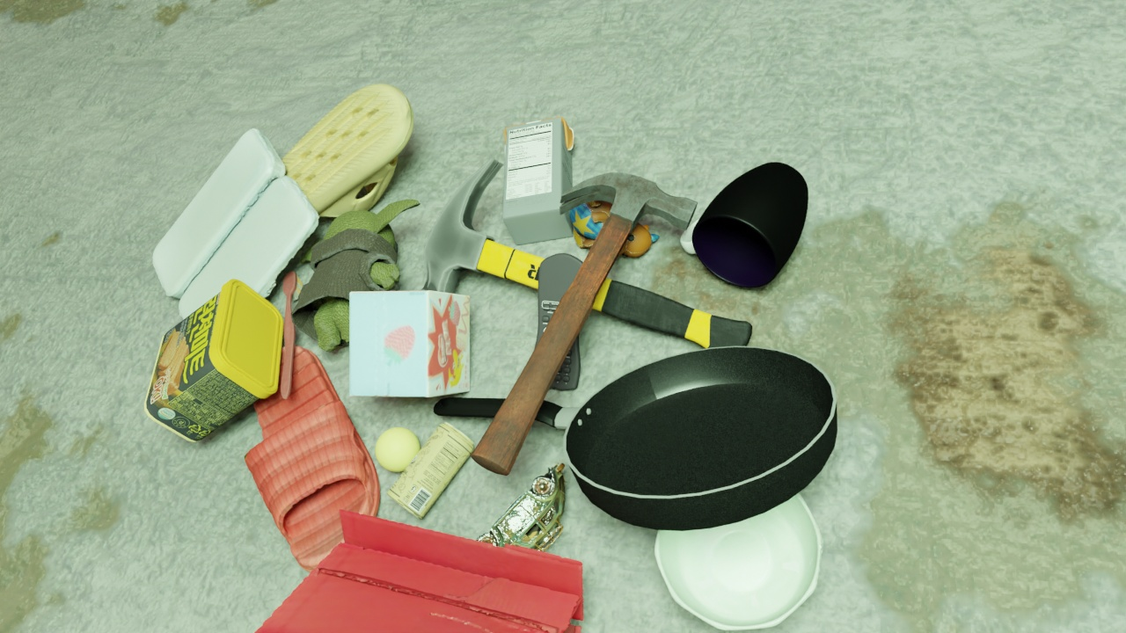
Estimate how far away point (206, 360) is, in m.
0.754
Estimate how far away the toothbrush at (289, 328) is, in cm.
81.8
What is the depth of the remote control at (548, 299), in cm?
73.1
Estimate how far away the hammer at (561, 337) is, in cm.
67.1
